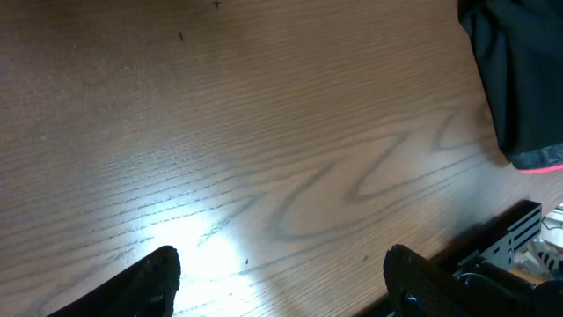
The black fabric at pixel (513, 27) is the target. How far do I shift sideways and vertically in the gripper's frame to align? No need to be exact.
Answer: It's 28 cm right and 6 cm up in the gripper's frame.
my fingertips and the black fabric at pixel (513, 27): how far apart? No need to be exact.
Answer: About 43 cm straight-line.
